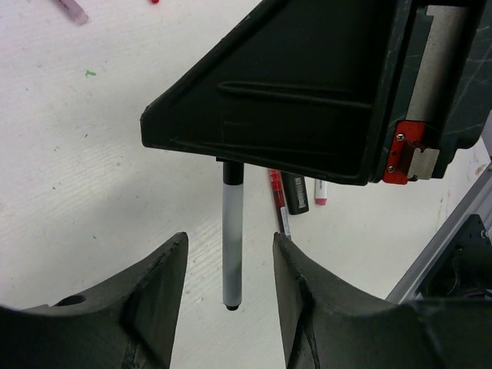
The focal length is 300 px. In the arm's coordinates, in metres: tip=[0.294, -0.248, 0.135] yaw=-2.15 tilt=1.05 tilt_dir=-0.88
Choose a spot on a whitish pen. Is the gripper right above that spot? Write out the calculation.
Whitish pen: at (231, 231)
Spot straight below the gripper: (234, 236)
Error right in the image ~ -0.007 m
Error up in the image ~ 0.003 m
Image right, in the arm's axes = (cos(yaw), sin(yaw)) = (cos(-2.15), sin(-2.15)) = (-0.547, -0.837)
Image up, in the arm's axes = (-sin(yaw), cos(yaw)) = (0.837, -0.547)
Move = error right * image right + error up * image up = -0.007 * (-0.547, -0.837) + 0.003 * (0.837, -0.547) = (0.006, 0.004) m
Goal = tip + move = (0.294, -0.248) + (0.006, 0.004) = (0.300, -0.244) m
Length of the move = sqrt(0.006**2 + 0.004**2) = 0.007 m
Lined up (within 0.02 m)? 0.007 < 0.02, so yes
